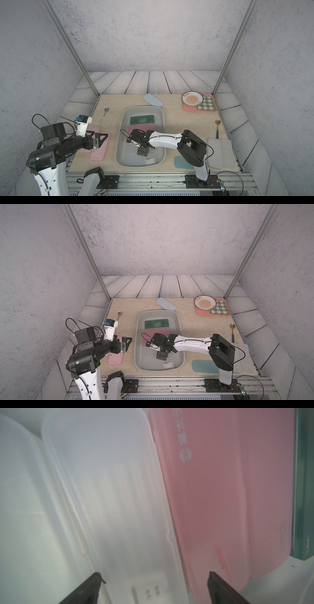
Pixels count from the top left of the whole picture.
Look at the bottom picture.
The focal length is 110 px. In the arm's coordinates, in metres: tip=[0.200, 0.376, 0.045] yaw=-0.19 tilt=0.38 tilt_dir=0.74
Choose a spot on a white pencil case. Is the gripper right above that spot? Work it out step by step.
White pencil case: at (105, 493)
Spot straight below the gripper: (151, 559)
Gap right in the image: about -0.041 m
Gap up in the image: about 0.064 m
Image right, in the arm's axes = (cos(yaw), sin(yaw)) = (cos(-0.19), sin(-0.19)) = (0.982, -0.189)
Image up, in the arm's axes = (-sin(yaw), cos(yaw)) = (0.189, 0.982)
Move = gap right * image right + gap up * image up = -0.041 * (0.982, -0.189) + 0.064 * (0.189, 0.982) = (-0.028, 0.071) m
Goal = tip + move = (0.200, 0.376) + (-0.028, 0.071) = (0.172, 0.447) m
Distance to move = sqrt((-0.028)^2 + 0.071^2) = 0.076 m
Lined up (within 0.02 m)? 0.076 >= 0.02, so no
